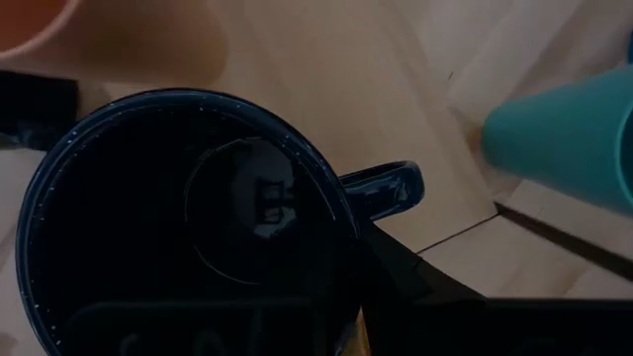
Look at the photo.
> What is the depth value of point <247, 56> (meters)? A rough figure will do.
0.21
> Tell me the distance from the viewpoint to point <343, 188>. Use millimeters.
92
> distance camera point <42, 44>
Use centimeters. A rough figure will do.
8
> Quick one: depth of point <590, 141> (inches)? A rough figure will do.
6
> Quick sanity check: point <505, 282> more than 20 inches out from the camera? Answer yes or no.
No
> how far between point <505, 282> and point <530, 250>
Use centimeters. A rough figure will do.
3
